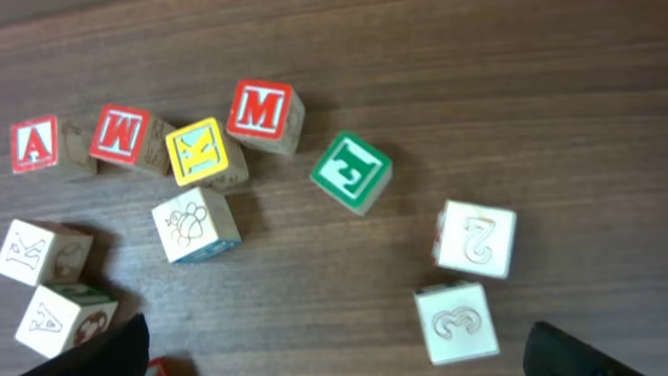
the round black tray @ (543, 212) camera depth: Can't see any round black tray.
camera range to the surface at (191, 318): 22.3 cm.
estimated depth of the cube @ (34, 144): 22.4 cm.
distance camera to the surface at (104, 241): 23.9 cm.
